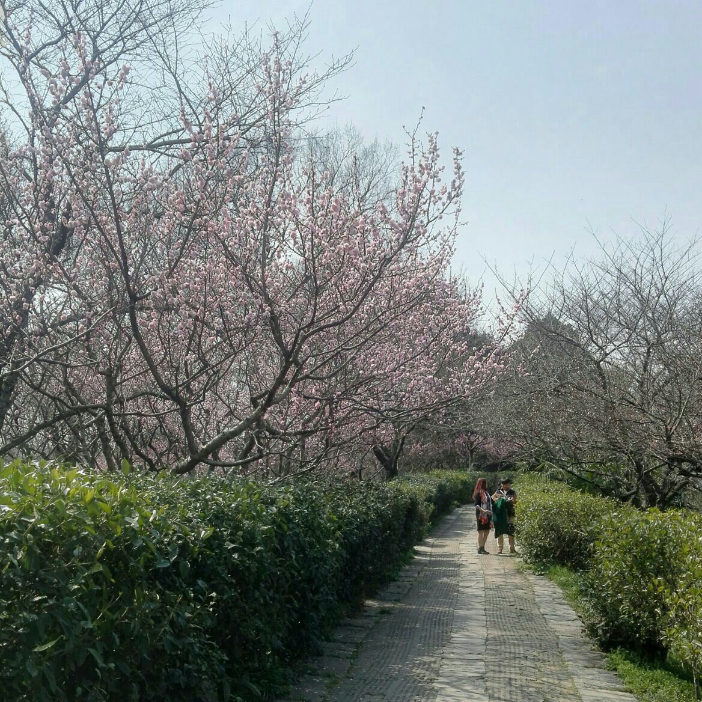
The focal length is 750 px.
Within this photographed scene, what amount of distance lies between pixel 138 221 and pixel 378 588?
6270 mm

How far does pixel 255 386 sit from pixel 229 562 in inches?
250

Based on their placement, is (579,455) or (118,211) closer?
(118,211)

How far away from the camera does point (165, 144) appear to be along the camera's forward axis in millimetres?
9867

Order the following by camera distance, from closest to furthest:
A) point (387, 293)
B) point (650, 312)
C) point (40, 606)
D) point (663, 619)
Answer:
point (40, 606) → point (663, 619) → point (387, 293) → point (650, 312)

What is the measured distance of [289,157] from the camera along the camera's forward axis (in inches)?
318

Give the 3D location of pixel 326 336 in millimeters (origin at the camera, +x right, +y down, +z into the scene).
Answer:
(-323, -190, 9727)

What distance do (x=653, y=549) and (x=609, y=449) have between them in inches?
177

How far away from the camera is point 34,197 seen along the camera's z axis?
319 inches

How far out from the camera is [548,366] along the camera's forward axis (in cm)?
1269

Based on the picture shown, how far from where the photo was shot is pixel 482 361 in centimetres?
1213

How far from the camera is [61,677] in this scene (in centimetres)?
300

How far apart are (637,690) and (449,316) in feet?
19.8

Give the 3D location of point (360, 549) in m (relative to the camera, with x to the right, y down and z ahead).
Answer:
(0.12, 2.34, 8.88)

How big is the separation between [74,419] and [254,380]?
260 cm

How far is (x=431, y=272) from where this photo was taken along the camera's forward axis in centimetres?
955

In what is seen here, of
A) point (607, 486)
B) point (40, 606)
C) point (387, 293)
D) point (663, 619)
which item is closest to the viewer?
point (40, 606)

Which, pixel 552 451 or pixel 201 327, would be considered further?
pixel 552 451

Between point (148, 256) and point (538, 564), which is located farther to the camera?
point (538, 564)

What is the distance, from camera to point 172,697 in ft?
12.4

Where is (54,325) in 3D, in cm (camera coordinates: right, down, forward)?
(-322, -28, 816)

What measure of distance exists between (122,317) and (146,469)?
5.68 feet

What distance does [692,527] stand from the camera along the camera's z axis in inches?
245
